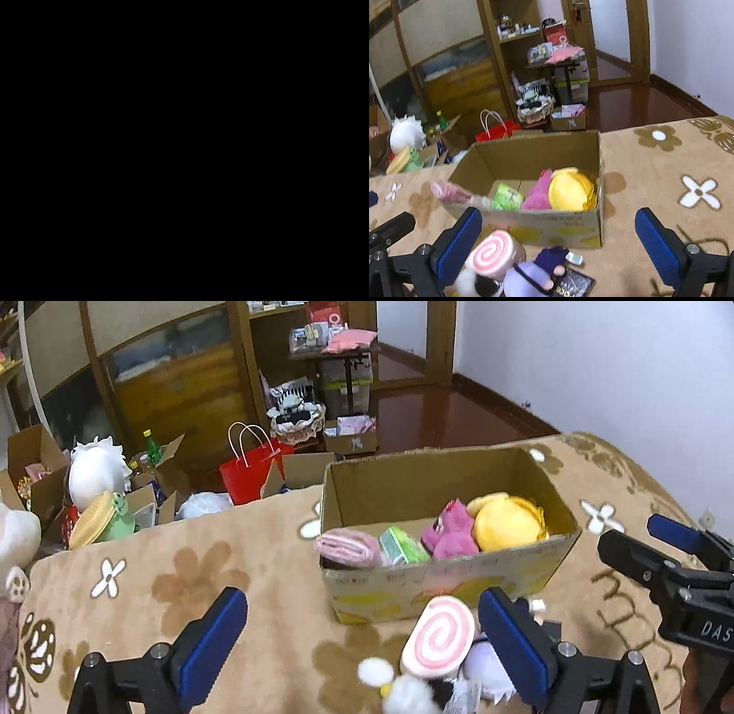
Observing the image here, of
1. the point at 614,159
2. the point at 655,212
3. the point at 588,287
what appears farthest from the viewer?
the point at 614,159

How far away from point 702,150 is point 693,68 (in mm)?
1406

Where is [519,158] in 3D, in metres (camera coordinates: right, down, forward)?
(-0.059, 0.017, 0.349)

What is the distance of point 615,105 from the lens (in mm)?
1598

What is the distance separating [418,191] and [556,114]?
3.391ft

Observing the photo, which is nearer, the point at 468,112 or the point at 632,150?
the point at 632,150

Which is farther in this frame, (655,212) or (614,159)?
(614,159)

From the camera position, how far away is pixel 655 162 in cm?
34.7

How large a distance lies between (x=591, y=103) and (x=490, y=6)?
3.912 ft

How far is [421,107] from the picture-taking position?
127.6 cm

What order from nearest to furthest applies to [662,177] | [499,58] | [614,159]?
[662,177], [614,159], [499,58]

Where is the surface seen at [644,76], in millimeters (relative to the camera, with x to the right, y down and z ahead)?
(1068, -847, 1887)

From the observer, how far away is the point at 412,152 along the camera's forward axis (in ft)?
2.317

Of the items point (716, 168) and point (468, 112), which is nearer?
point (716, 168)

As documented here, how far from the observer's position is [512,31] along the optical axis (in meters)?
1.161

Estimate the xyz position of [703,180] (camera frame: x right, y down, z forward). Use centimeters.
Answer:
(29.3, 5.9, 27.5)

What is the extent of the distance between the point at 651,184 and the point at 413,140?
3.554 feet

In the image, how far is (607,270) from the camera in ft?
0.705

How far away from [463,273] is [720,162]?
1.738 ft

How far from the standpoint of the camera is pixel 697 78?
116.9 centimetres

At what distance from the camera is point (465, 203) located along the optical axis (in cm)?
25.5

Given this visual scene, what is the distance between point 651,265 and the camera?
7.86 inches

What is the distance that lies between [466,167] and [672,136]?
1.516 feet
